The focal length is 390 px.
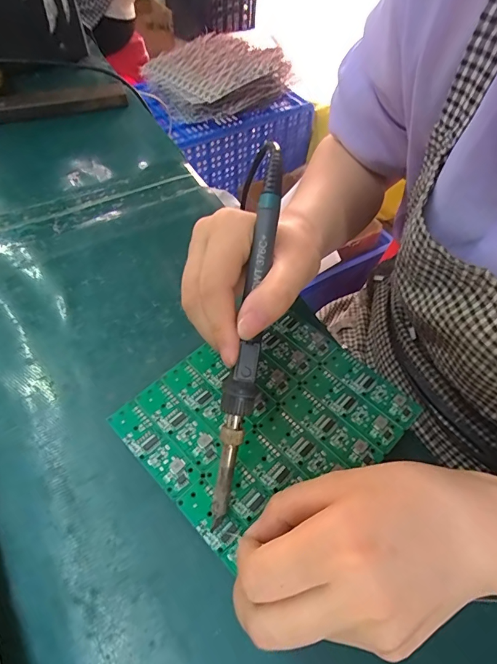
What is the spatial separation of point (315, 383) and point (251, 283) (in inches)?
3.73

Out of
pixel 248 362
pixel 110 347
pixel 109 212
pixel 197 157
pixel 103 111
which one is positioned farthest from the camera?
pixel 197 157

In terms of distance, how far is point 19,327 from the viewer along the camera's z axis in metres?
0.299

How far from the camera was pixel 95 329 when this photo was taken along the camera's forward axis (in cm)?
30.3

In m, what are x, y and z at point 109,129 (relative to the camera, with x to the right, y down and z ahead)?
(-0.162, -0.235, 0.457)

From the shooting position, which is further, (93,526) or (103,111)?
(103,111)

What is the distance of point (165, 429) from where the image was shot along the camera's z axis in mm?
245

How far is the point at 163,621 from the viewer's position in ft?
0.654

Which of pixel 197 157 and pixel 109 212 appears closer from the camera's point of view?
pixel 109 212

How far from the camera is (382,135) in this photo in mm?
319

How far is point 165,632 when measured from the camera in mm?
196

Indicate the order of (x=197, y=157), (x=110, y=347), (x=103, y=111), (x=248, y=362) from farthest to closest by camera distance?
(x=197, y=157), (x=103, y=111), (x=110, y=347), (x=248, y=362)

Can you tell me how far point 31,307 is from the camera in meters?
0.309

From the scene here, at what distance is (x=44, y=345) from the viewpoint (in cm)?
29.2

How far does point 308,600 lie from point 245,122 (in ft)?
3.942

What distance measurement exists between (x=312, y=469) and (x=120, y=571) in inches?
4.68

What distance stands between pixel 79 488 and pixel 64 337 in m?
0.115

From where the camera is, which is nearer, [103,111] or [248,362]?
[248,362]

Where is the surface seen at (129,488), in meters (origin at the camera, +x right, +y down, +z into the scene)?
(-0.071, 0.093, 0.234)

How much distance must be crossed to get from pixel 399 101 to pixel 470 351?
178mm

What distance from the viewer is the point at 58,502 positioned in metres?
0.230

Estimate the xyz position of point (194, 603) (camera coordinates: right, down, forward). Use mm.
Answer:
(-28, 140, 204)

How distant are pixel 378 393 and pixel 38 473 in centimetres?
22.1
